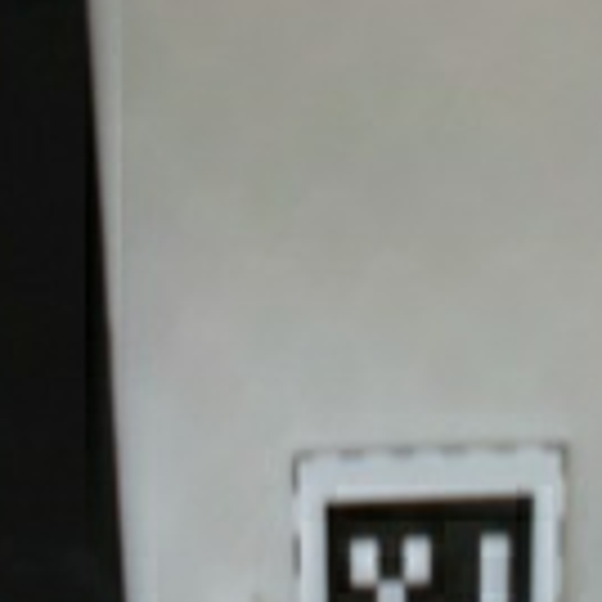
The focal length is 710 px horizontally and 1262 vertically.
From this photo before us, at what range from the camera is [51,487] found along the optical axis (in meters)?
0.268

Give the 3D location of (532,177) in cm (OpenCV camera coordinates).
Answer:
(2.2, -0.7, 6.5)

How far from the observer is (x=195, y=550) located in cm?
7.1

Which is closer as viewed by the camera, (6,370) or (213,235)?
(213,235)

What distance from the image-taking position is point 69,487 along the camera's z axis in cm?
26.7

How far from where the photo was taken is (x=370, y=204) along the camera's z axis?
0.066 meters

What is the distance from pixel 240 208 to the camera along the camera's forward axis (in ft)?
0.221

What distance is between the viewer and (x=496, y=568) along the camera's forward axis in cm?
6.9

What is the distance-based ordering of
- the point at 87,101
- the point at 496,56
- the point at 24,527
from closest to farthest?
the point at 496,56 < the point at 87,101 < the point at 24,527

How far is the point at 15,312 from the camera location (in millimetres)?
258

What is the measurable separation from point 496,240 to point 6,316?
0.227m

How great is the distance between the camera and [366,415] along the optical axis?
68mm

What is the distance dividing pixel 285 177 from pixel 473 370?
0.021 meters

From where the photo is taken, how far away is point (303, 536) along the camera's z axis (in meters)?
0.070

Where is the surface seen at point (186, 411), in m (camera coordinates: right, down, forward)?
(-0.011, 0.006, 0.070)

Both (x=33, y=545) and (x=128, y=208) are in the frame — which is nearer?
(x=128, y=208)

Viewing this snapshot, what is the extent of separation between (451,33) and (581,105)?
1.3 centimetres

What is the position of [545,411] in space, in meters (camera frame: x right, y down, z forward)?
(0.024, 0.006, 0.067)

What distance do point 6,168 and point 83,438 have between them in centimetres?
5.8

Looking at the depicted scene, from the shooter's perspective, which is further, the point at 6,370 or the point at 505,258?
the point at 6,370

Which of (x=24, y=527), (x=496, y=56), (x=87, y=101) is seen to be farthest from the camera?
(x=24, y=527)

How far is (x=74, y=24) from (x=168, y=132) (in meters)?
0.186

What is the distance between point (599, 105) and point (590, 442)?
0.018 metres
